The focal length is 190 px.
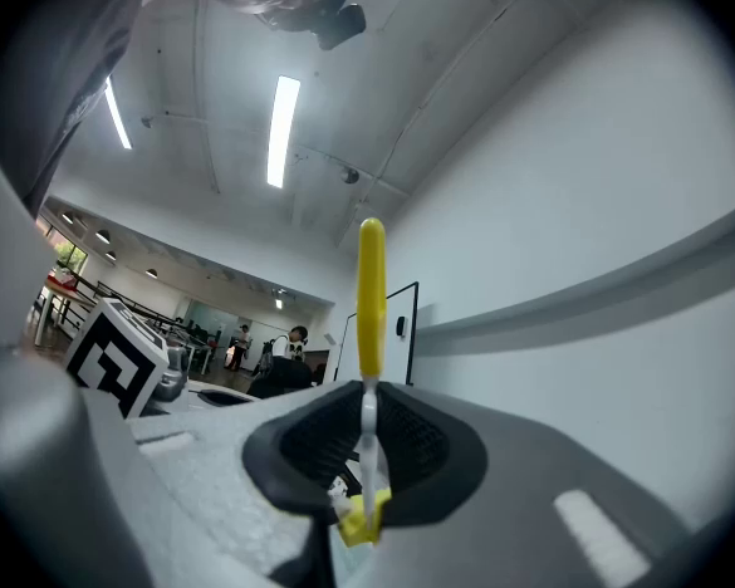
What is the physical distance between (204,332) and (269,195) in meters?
4.430

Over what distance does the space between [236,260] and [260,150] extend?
176.8 centimetres

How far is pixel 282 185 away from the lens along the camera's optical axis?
196.3 cm

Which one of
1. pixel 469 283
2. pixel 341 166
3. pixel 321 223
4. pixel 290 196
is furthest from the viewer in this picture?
pixel 321 223

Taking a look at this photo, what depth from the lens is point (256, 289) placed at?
16.557 feet

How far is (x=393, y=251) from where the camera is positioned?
7.024 feet

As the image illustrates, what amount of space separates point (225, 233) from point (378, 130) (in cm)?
291.8

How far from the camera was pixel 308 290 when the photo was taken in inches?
126.06

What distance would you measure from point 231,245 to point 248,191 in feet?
3.323

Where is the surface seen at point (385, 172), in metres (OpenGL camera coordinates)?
(0.204, 1.421, -1.987)

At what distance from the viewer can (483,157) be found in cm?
109.9

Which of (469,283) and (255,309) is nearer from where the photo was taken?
(469,283)

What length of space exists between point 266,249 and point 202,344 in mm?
3237

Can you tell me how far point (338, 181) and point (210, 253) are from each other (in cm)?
241.2

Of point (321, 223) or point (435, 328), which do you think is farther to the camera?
point (321, 223)

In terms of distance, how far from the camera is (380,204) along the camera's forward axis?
2.431 meters

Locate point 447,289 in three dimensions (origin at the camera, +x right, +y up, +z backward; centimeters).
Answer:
(50.8, 2.6, -114.5)

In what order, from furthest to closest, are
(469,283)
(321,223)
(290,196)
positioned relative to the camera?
(321,223), (290,196), (469,283)

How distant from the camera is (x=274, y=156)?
5.254 ft

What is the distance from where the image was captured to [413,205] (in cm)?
200.7

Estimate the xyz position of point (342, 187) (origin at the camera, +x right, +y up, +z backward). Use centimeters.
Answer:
(-35.4, 148.2, -242.7)

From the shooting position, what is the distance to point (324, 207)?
2846 mm

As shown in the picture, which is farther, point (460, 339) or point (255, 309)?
point (255, 309)
